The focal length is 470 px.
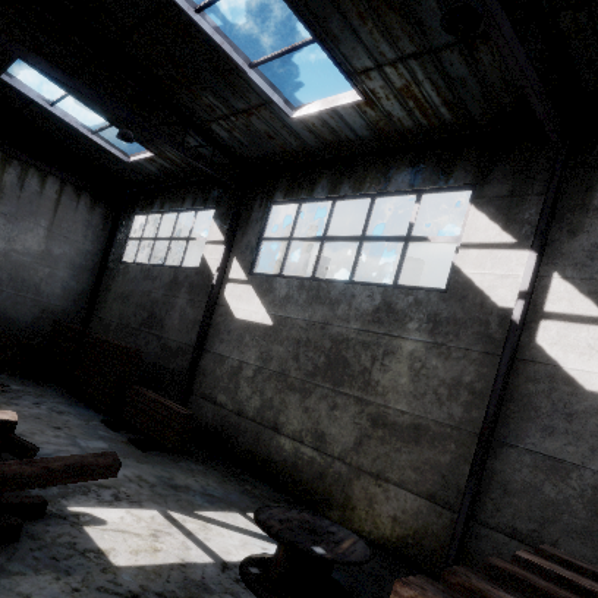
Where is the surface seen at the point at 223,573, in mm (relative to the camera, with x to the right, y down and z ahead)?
(-953, 3475, 5549)

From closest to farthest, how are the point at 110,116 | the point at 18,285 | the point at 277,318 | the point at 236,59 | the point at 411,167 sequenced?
the point at 236,59, the point at 411,167, the point at 277,318, the point at 110,116, the point at 18,285

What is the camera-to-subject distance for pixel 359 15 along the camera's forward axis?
7849 millimetres

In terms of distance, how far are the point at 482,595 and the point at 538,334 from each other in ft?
21.1

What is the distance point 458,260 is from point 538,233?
4.50 feet

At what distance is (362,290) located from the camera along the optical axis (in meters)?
10.2

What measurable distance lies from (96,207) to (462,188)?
47.8 feet

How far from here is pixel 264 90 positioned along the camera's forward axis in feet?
33.5

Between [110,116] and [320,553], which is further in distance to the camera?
[110,116]

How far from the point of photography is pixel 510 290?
327 inches

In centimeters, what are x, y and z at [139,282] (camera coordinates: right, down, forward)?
(-585, -59, 1666)

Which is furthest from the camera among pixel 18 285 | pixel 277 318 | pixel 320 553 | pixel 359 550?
pixel 18 285

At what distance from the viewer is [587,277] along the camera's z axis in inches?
302

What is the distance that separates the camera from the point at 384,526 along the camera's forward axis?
836 centimetres

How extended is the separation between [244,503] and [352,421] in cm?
268

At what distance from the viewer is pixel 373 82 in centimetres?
916

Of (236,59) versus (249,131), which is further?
(249,131)

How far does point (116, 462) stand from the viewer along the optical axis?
18.0ft

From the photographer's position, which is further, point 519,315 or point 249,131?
point 249,131

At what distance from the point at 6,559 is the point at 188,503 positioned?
353 centimetres

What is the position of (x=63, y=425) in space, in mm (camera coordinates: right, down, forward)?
(-5395, 2904, 9940)

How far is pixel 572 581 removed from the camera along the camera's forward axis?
278 centimetres

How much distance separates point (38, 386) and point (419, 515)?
37.6 ft
